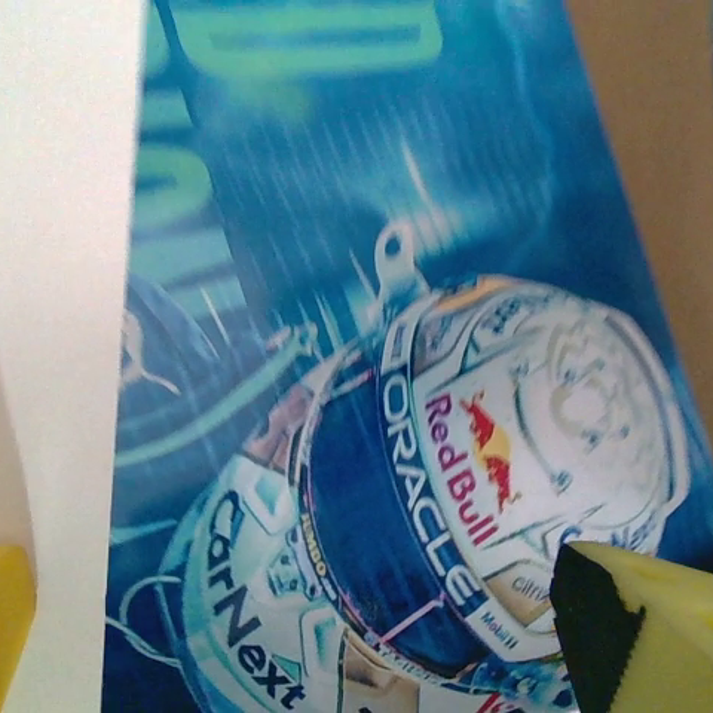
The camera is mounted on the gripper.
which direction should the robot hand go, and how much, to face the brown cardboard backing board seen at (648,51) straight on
16.3 cm right / 8.3 cm up
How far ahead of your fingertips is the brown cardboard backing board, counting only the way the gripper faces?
23.4 cm
